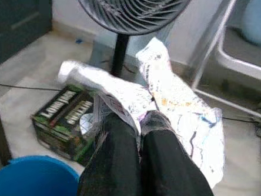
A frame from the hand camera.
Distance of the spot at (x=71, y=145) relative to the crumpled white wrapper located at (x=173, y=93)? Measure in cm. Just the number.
73.2

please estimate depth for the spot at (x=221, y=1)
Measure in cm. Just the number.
115.2

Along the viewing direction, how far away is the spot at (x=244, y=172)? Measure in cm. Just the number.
98.3

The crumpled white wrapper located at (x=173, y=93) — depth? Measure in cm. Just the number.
12.7

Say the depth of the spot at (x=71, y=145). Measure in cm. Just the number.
80.2

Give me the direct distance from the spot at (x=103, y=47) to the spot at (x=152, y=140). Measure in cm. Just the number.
98.6

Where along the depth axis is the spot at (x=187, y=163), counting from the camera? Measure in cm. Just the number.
6.5

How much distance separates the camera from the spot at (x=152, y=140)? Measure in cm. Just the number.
7.1

